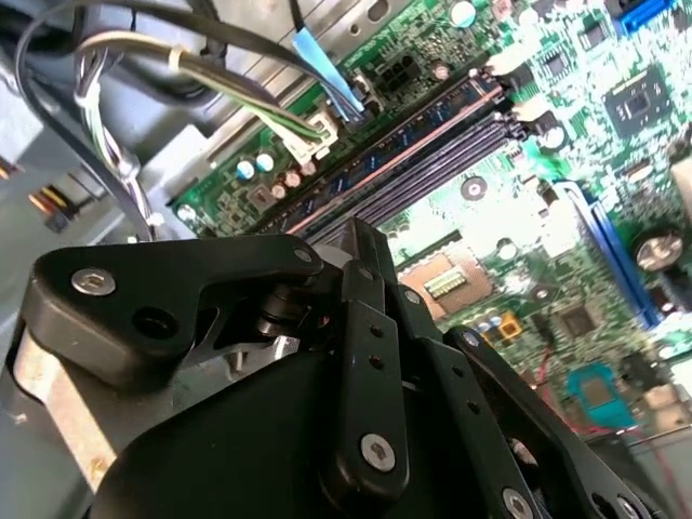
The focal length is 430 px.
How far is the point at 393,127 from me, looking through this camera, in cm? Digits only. 17.9
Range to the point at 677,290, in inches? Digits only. 8.6
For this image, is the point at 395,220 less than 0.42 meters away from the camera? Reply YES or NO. YES
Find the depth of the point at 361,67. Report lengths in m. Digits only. 0.171
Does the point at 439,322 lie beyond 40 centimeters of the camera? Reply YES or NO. NO
